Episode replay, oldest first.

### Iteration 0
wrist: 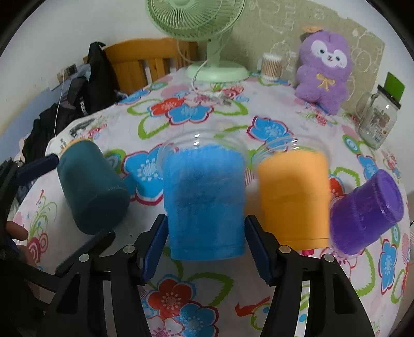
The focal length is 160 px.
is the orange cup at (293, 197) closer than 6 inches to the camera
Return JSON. {"answer": true}
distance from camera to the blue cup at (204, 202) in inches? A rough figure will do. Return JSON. {"answer_in": 4}
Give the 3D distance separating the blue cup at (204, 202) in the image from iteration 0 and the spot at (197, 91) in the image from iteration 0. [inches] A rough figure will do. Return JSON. {"answer_in": 11}

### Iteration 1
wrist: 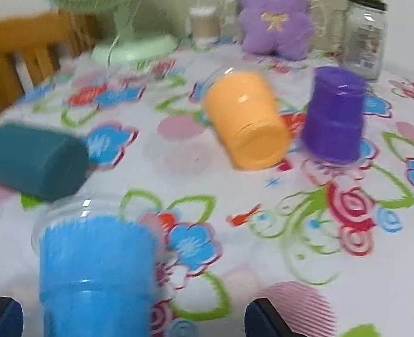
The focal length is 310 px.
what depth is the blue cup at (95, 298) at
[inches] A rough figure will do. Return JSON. {"answer_in": 5}

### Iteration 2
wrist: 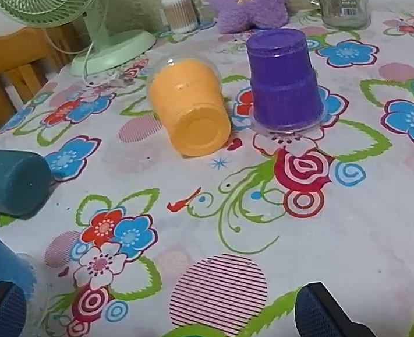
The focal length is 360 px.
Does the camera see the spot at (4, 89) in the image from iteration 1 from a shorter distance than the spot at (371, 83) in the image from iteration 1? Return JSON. {"answer": false}
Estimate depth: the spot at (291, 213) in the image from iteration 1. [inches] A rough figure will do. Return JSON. {"answer_in": 9}
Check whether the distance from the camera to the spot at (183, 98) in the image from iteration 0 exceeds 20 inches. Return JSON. {"answer": false}
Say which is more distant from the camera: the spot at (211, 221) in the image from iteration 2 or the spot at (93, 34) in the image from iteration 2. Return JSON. {"answer": "spot at (93, 34) in the image from iteration 2"}
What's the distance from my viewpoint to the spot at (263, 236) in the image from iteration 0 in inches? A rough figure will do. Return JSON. {"answer_in": 3}
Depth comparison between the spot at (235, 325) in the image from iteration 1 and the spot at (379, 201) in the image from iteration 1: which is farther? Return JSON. {"answer": "spot at (379, 201) in the image from iteration 1"}
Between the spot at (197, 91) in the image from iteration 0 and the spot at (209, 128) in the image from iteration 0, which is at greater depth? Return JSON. {"answer": "spot at (197, 91) in the image from iteration 0"}
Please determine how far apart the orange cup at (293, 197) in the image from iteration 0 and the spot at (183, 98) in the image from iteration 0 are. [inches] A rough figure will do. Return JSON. {"answer_in": 11}
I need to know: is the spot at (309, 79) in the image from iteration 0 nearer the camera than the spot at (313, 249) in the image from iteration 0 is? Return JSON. {"answer": false}
